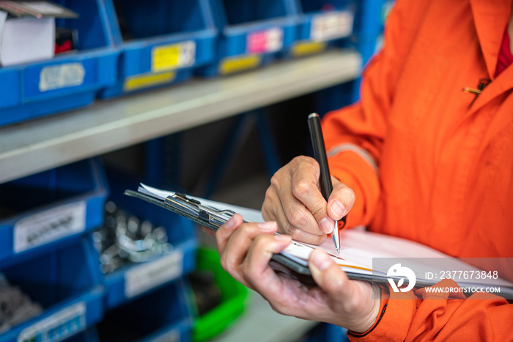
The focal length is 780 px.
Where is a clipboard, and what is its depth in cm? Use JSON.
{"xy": [223, 216], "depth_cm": 72.2}
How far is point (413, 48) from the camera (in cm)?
94.8
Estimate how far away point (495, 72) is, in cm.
86.9
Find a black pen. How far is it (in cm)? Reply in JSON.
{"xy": [322, 166], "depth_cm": 77.9}
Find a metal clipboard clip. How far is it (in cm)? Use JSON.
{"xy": [198, 209], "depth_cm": 71.6}
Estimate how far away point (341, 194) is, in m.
0.76
